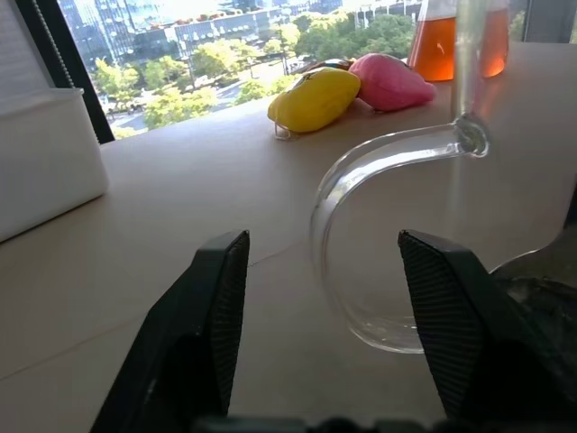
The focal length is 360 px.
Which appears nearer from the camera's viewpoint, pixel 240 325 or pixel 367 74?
pixel 240 325

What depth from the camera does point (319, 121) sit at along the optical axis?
38.1cm

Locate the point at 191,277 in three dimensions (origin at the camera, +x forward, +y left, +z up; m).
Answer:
(0.073, 0.020, -0.012)

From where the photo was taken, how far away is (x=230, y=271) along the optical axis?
0.254 feet

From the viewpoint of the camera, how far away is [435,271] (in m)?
0.080

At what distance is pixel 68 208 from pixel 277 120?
22.1 cm

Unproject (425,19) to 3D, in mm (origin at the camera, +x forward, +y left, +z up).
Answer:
(431, -166, 242)

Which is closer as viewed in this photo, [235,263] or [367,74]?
[235,263]

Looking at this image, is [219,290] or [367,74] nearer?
[219,290]

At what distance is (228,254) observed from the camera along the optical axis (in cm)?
8.0

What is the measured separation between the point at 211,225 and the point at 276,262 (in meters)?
0.089

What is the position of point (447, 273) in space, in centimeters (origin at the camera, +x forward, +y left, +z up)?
(7.4, -3.3, -1.2)

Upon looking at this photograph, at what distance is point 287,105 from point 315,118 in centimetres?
3.3

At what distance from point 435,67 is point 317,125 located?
0.186m

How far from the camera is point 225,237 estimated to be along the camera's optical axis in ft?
0.300

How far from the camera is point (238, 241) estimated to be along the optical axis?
0.090 m

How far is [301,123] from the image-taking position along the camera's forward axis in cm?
37.8

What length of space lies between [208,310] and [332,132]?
35.0 centimetres

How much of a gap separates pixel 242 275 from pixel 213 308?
0.024 metres

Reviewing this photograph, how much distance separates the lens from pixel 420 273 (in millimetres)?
89

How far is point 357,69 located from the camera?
15.64 inches
